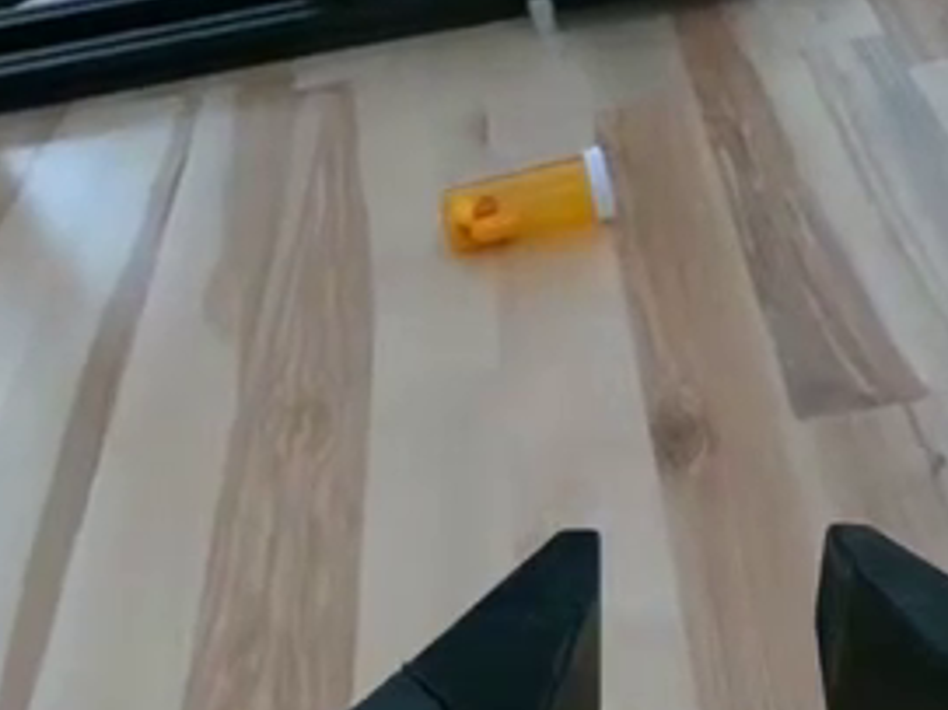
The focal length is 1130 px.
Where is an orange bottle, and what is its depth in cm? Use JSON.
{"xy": [557, 197], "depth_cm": 41.4}
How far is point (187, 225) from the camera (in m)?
0.46
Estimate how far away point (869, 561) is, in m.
0.10
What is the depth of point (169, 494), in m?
0.36
